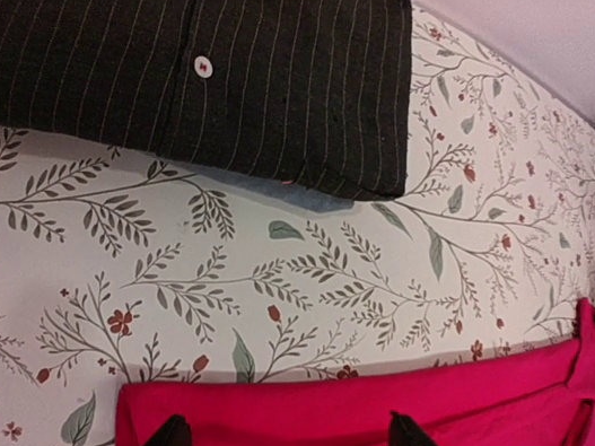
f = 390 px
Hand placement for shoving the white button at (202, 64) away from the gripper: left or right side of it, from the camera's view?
right
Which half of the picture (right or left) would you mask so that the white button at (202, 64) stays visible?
right
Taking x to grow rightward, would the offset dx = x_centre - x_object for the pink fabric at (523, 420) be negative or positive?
negative
